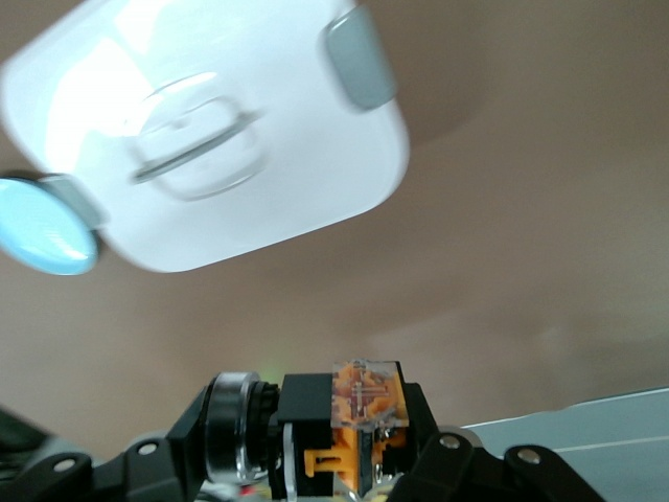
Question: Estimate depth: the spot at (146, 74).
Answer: That's 315 millimeters.

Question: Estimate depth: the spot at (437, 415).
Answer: That's 831 millimeters.

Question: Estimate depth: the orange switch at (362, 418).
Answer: That's 118 millimeters.

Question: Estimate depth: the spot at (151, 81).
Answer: That's 318 millimeters.

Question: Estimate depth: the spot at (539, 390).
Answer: That's 731 millimeters.

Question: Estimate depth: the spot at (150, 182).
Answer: That's 379 millimeters.

